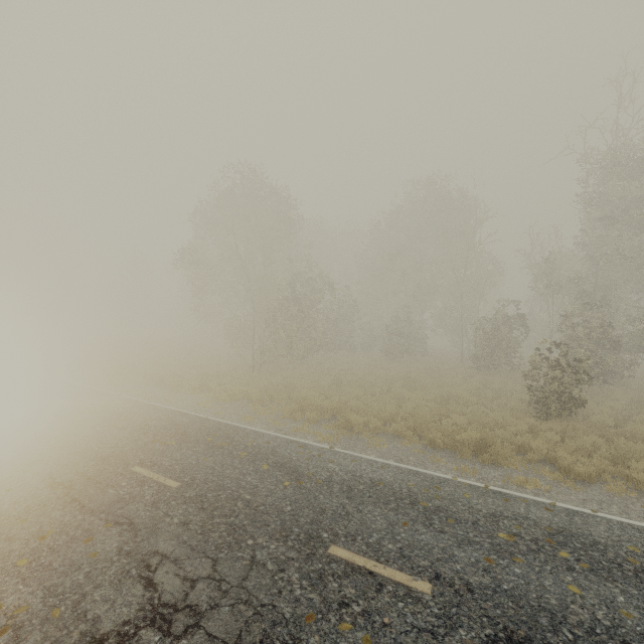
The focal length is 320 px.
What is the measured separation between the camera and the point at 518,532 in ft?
18.2

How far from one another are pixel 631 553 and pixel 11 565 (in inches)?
369

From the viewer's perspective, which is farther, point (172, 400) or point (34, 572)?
point (172, 400)

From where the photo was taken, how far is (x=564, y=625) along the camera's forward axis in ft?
12.6

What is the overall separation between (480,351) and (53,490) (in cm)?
2213

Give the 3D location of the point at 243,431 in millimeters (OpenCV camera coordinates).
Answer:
(-2449, 3385, 9984)

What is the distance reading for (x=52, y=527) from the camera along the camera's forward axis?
17.4 feet

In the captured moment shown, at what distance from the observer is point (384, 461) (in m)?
8.28

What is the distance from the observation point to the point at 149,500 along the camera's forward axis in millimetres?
6094

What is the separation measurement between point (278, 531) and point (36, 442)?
751 cm

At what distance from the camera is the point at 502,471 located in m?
8.27

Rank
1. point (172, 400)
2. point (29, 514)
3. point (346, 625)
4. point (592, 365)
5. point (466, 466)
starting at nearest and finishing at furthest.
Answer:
1. point (346, 625)
2. point (29, 514)
3. point (466, 466)
4. point (172, 400)
5. point (592, 365)

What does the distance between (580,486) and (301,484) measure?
6498 millimetres

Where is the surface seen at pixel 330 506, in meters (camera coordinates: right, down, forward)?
(0.16, 3.49, 6.08)

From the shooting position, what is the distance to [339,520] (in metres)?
5.67

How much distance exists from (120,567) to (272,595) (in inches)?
88.5

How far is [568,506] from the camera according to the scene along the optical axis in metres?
6.52

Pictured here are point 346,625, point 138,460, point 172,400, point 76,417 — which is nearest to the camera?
point 346,625

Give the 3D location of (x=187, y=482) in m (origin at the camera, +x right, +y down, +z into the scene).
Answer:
(-2.82, 3.37, 6.75)

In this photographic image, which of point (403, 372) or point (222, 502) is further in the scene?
point (403, 372)

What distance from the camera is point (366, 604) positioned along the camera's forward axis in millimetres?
4059

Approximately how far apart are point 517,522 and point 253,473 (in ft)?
17.4

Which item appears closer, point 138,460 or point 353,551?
point 353,551
